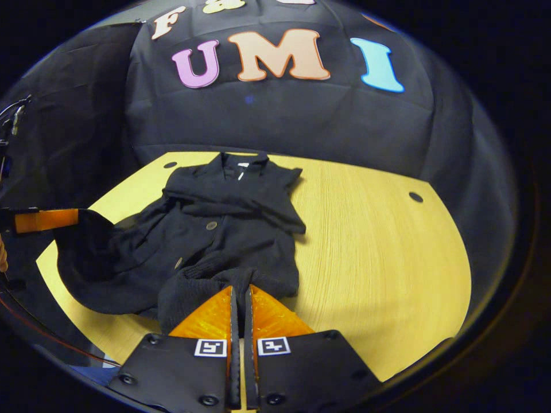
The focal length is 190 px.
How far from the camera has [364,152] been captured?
2.096 feet

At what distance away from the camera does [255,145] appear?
791mm

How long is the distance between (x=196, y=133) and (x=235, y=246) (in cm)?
78.9

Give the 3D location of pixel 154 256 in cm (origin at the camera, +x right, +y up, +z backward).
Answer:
(-19.0, -8.7, -24.4)

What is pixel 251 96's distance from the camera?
0.659 m

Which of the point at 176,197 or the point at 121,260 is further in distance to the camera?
the point at 176,197

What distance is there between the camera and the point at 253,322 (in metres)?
0.087

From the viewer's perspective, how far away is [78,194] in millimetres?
556

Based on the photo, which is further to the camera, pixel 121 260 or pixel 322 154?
pixel 322 154

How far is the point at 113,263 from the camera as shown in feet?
0.672

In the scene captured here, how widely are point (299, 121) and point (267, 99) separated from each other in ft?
0.539

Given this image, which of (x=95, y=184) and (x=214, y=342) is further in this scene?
(x=95, y=184)

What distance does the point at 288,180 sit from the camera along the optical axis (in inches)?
16.89

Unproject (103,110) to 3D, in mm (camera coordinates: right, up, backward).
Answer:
(-861, 647, -564)

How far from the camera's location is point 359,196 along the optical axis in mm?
430

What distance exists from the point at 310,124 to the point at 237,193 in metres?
0.508

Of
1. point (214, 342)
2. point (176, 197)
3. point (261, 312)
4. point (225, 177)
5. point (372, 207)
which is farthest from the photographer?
point (225, 177)

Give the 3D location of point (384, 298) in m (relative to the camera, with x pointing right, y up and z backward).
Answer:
(0.172, -0.143, -0.213)

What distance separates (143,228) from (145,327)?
0.693ft

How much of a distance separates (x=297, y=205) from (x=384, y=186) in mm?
294

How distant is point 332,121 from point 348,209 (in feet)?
1.429

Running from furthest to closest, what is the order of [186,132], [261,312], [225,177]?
[186,132], [225,177], [261,312]

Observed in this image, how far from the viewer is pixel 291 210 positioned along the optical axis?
1.072 ft
